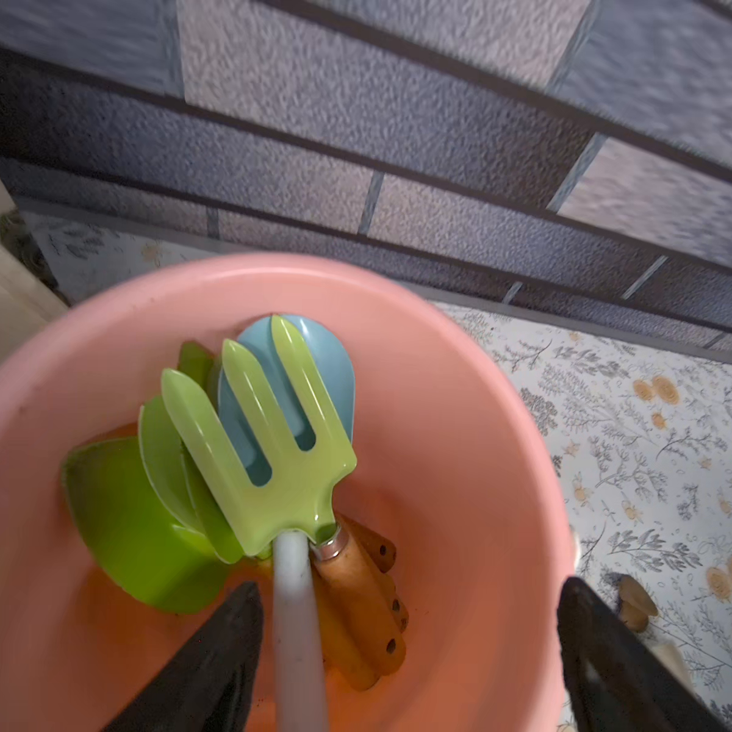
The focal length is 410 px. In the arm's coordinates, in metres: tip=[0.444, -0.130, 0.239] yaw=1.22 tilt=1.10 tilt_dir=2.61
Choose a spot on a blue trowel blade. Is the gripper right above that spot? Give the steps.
Blue trowel blade: pixel (340, 368)
Spot straight below the gripper: (296, 642)
Error right in the image ≈ -0.010 m (as if seen from straight overhead; perspective puts the point's pixel right of the landing spot)
Error up in the image ≈ 0.105 m
Image right, in the arm's axes = (cos(yaw), sin(yaw)) = (cos(1.22), sin(1.22)) = (0.344, 0.939)
Image up, in the arm's axes = (-sin(yaw), cos(yaw)) = (-0.939, 0.344)
Move = error right × image right + error up × image up = -0.010 × (0.344, 0.939) + 0.105 × (-0.939, 0.344) = (-0.102, 0.027) m
Target = tip + move = (0.444, -0.130) + (-0.102, 0.027) = (0.342, -0.103) m
Distance to move = √((-0.102)² + 0.027²) = 0.106 m
Lined up (within 0.02 m)? 0.106 ≥ 0.02, so no
